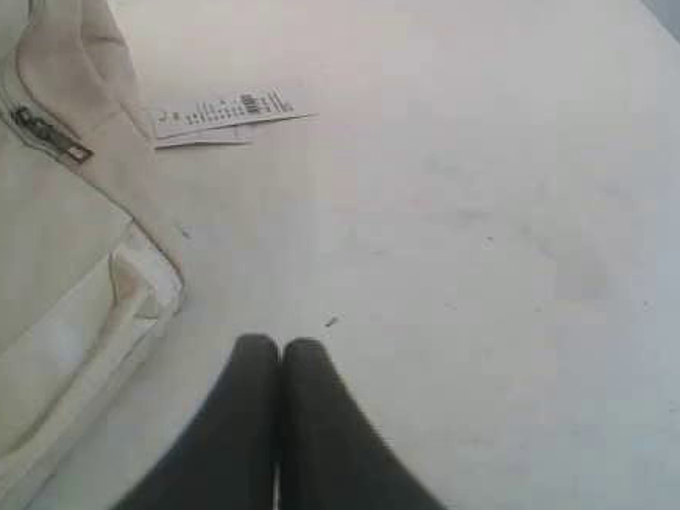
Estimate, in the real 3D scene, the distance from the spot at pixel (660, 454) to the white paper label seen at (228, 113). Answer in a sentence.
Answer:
In the real scene, the spot at pixel (660, 454) and the white paper label seen at (228, 113) are separated by 32.8 cm, point to point.
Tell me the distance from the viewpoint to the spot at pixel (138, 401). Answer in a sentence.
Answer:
Measured from the camera, the spot at pixel (138, 401) is 32.3 cm away.
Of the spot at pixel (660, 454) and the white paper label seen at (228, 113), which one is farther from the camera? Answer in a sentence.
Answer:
When the white paper label seen at (228, 113) and the spot at pixel (660, 454) are compared by camera distance, the farther is the white paper label seen at (228, 113).
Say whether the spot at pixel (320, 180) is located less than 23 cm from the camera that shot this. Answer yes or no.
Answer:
No.
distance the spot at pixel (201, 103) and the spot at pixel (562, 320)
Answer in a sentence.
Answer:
In the real scene, the spot at pixel (201, 103) and the spot at pixel (562, 320) are separated by 28.8 cm, point to point.
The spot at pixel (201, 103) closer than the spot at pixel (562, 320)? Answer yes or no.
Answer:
No.
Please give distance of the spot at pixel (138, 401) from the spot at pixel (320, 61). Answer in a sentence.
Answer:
As the crow flies, the spot at pixel (138, 401) to the spot at pixel (320, 61) is 32.7 cm.
